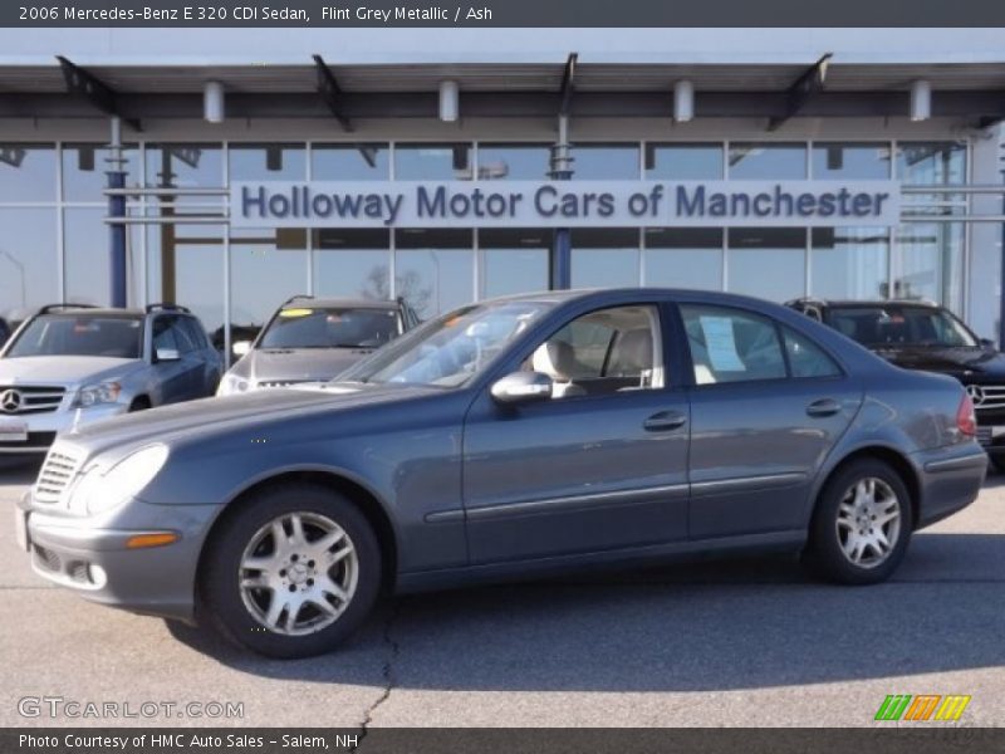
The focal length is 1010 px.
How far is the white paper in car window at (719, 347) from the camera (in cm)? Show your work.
Edges: (713, 315), (729, 372)
Actual size ≈ 30.3 cm
Apparent size = √((729 - 713)² + (372 - 315)²) = 59 px
Distance = focal length · actual size / apparent size = 1010 · 30.3 / 59 = 518.7 cm
